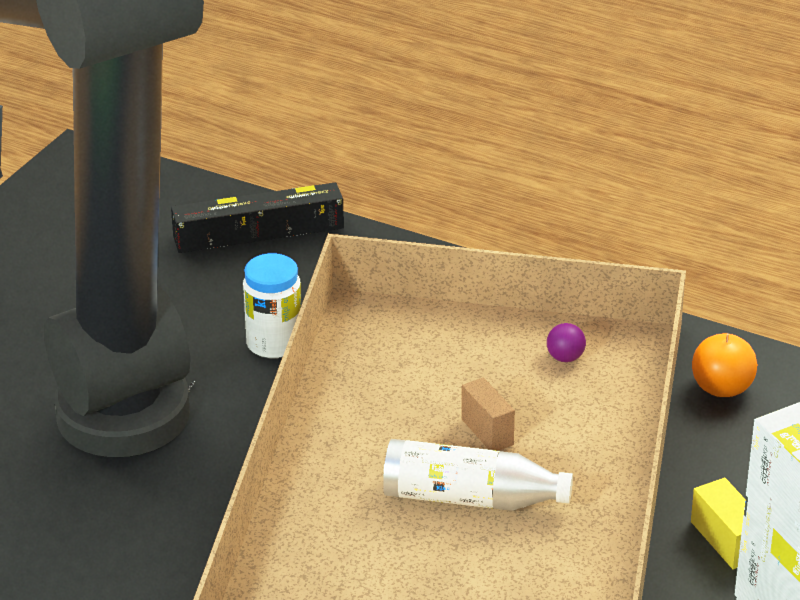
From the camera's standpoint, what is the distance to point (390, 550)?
224.6cm

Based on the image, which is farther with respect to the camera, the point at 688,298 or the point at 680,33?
the point at 680,33

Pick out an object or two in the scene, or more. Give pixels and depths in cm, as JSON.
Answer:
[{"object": "bottle", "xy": [469, 476], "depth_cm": 226.1}, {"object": "jar", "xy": [270, 303], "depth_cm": 244.4}]

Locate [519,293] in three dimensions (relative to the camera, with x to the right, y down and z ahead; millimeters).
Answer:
(134, -7, 2551)

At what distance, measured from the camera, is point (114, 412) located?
236.2cm

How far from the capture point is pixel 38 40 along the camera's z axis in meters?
4.666

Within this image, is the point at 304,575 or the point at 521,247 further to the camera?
the point at 521,247

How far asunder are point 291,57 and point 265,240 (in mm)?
1976

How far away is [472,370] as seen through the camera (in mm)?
2473

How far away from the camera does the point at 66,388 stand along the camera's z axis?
2.362 m

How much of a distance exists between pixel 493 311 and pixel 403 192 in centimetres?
167.2

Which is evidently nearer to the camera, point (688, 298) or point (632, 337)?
point (632, 337)

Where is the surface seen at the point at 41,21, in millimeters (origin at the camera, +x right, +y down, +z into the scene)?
(-329, -256, 2096)

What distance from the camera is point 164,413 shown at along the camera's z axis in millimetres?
2367

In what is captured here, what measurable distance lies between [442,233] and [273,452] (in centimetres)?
178.3

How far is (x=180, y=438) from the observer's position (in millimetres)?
2389

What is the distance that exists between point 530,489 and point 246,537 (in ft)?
0.936

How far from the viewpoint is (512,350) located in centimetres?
250.1
